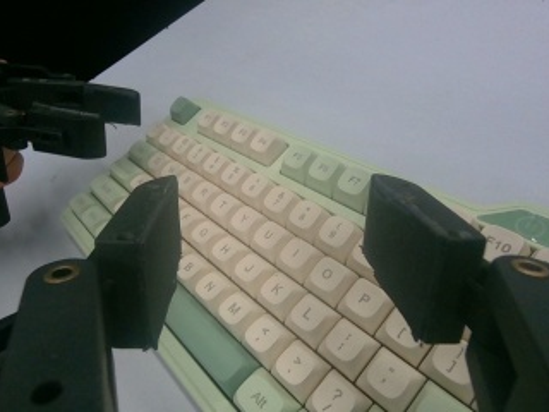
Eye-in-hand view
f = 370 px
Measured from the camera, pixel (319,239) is 17.6 centimeters away.
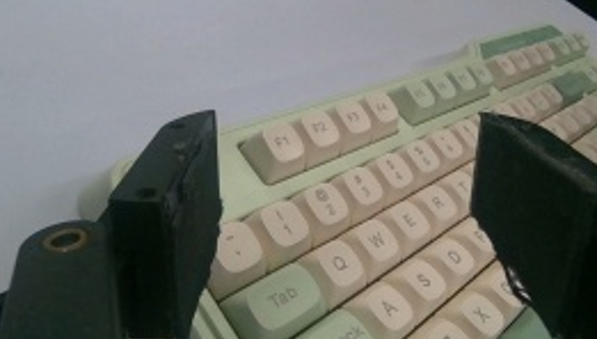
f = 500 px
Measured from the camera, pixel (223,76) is 25.1 centimeters away.
